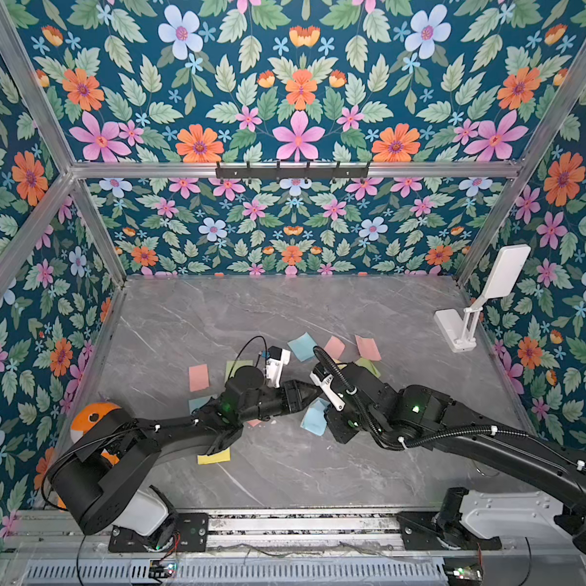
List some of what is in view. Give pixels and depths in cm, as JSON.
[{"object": "white phone stand", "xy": [456, 328], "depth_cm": 106.2}, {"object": "black hook rail", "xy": [248, 173], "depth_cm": 93.5}]
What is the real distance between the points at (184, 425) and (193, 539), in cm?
33.9
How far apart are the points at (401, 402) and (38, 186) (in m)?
0.927
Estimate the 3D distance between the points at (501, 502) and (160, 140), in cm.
103.6
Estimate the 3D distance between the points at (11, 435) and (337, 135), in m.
1.020
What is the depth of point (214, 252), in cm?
118.5
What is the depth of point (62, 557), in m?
0.722
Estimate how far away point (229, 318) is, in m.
1.121
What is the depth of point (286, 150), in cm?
92.0
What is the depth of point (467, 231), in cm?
113.1
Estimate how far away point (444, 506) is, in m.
0.682
